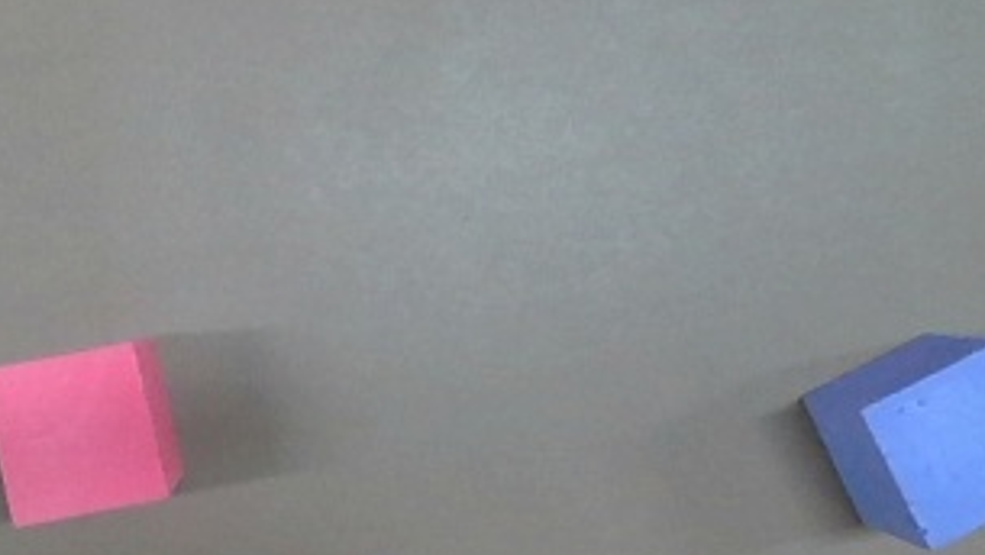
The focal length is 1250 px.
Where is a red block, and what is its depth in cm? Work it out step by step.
Location: (79, 421)
Endpoints: (66, 356), (99, 511)
Size in pixels = √((99 − 66)² + (511 − 356)²) = 158 px
Real size ≈ 5.8 cm
Distance from the camera = focal length × real size / size in pixels = 1250 × 5.8 / 158 = 45.9 cm
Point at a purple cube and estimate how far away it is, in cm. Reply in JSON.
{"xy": [931, 430], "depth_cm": 46.2}
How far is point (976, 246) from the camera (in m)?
0.511
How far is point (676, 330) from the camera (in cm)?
51.4
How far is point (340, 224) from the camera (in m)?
0.508
